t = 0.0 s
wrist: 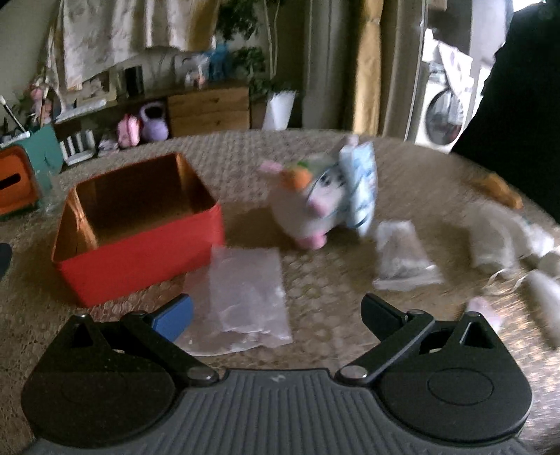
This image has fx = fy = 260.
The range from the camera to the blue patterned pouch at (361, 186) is 27 centimeters.
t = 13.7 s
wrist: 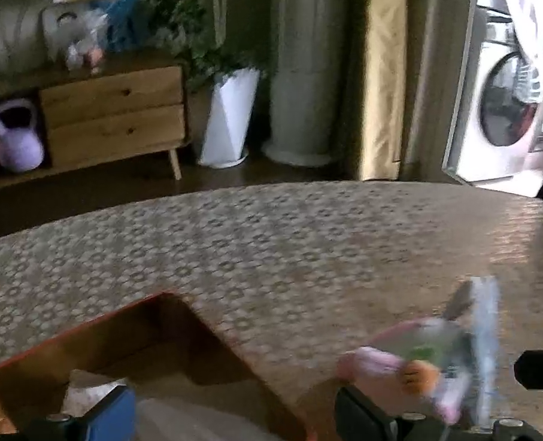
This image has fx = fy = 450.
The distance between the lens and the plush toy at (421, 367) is 27 centimeters.
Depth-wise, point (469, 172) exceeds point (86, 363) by 155 centimeters.
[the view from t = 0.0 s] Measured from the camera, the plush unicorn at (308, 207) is 25 centimeters away.
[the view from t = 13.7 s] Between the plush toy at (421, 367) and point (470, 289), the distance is 8 centimeters.
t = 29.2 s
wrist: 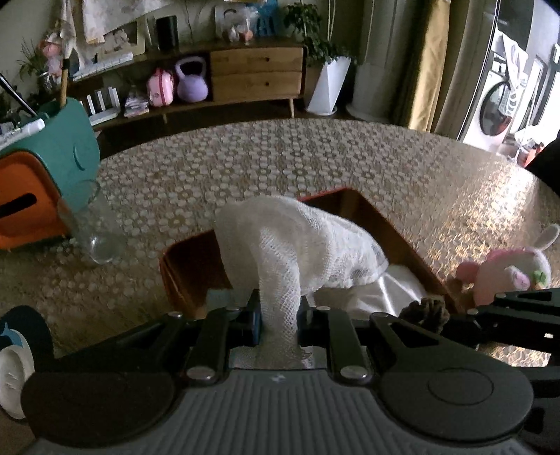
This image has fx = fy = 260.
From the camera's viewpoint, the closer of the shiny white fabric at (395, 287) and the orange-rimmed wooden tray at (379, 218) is the shiny white fabric.
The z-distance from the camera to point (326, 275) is 14 centimeters.
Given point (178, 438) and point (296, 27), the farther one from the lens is point (296, 27).
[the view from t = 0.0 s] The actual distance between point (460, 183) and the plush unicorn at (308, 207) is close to 42 centimeters.
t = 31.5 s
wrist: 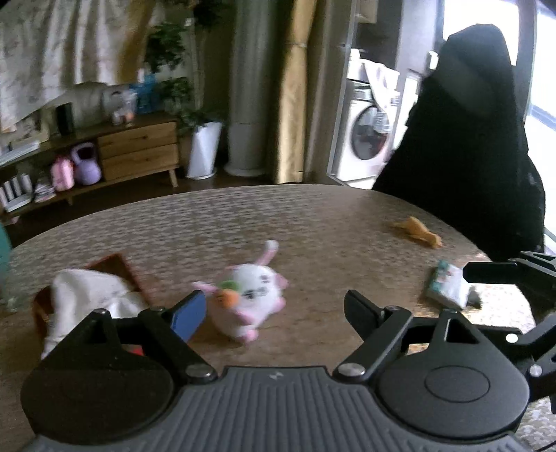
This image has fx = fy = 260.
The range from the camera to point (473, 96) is 58 centimeters.
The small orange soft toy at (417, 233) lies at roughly 56 centimeters from the camera.
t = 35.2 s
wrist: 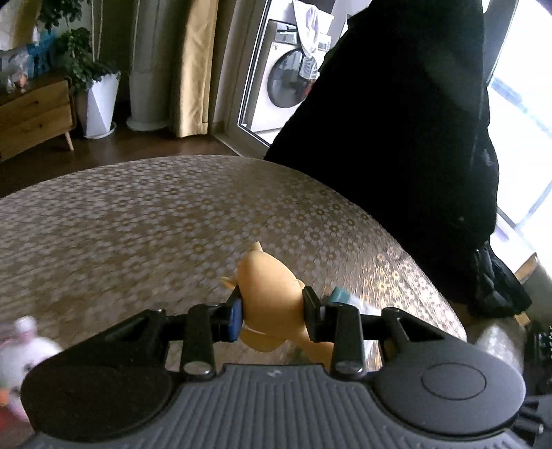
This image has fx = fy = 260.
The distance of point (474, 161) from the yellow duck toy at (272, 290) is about 69 centimeters.
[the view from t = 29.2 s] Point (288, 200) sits 15 centimeters from the camera.
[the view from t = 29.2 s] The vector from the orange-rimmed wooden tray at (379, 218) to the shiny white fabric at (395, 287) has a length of 7 centimeters.
